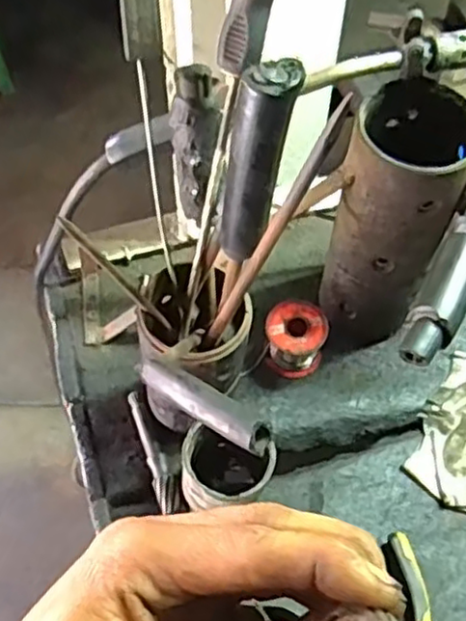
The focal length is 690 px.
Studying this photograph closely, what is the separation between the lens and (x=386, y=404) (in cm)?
63.9

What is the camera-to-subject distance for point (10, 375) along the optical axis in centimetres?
170.4

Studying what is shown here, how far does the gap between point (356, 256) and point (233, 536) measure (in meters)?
0.39

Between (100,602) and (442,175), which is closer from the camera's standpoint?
(100,602)

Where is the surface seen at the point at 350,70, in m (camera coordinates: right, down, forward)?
(0.082, -0.167, 0.503)

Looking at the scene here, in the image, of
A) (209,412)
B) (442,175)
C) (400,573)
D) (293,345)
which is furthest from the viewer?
(293,345)

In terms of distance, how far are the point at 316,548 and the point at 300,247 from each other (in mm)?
542

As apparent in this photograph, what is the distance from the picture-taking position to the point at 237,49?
0.38 m

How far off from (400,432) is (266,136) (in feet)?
1.23

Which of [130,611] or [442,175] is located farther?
[442,175]

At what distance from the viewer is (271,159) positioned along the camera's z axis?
376mm

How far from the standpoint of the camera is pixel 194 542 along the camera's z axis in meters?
0.22

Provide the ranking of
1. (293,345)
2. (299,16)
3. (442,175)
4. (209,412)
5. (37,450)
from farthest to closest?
(37,450), (299,16), (293,345), (442,175), (209,412)

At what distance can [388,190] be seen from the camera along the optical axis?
0.50m

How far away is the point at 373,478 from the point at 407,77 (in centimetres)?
32.8

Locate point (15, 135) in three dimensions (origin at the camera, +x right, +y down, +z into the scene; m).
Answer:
(-0.672, -0.539, 2.157)

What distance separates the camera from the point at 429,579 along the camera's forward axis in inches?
22.35

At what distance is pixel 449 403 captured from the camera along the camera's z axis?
0.64 meters

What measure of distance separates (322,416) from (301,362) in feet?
0.18

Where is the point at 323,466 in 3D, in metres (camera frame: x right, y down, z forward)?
(0.082, 0.141, 0.617)

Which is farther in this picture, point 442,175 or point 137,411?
point 137,411

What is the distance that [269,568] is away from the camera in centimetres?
20.9

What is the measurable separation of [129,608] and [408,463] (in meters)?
0.44
